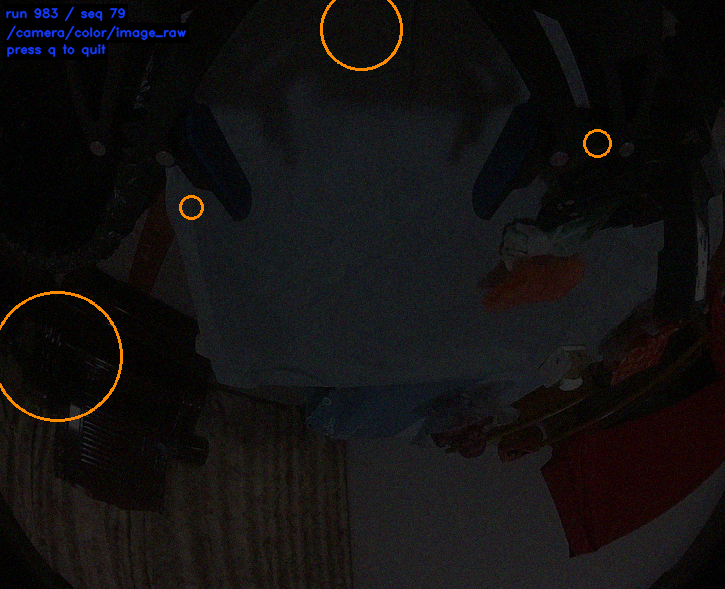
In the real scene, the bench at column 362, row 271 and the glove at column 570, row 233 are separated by 18.7 cm, point to point.
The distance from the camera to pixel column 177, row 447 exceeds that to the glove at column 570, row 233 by 56.1 cm.
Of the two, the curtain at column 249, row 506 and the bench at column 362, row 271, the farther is the curtain.
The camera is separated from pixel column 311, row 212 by 18.4 cm.
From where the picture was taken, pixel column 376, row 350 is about 33.1 cm away.
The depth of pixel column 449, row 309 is 29.3 cm.
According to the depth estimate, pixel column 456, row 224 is 20.4 cm from the camera.
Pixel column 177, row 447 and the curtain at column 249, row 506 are 109.2 cm apart.
